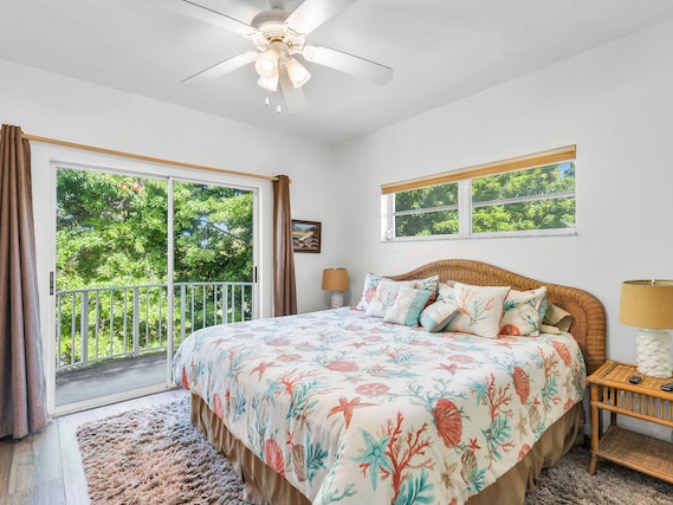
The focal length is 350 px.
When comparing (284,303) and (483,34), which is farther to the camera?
(284,303)

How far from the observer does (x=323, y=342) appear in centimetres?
221

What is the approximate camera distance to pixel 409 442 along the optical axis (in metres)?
1.19

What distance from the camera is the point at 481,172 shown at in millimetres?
3025

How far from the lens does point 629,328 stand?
2235mm

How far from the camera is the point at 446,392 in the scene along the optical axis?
1.42 metres

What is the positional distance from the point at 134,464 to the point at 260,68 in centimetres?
238

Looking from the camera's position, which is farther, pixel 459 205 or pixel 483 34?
pixel 459 205

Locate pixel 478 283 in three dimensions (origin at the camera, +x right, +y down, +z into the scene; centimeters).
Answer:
(118, 26, 295)

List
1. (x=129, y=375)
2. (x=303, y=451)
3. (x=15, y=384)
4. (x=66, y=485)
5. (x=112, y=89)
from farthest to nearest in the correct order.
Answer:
(x=129, y=375)
(x=112, y=89)
(x=15, y=384)
(x=66, y=485)
(x=303, y=451)

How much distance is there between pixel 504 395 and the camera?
1.61m

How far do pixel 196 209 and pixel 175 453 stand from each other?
2.39 m

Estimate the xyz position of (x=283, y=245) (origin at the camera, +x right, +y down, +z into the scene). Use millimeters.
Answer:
(-569, -77, 3788)

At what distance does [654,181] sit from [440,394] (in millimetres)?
1972

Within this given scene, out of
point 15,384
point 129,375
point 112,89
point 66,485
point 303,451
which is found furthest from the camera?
point 129,375

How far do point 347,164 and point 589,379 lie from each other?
3.17 m

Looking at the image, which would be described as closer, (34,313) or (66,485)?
(66,485)

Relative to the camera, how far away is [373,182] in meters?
3.95

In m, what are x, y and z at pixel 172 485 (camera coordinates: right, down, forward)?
(-0.86, 1.22, 1.86)

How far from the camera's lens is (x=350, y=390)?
141 cm

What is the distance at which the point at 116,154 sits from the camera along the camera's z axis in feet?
9.53

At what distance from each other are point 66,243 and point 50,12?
7.34 ft

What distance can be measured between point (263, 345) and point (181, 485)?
0.81 metres
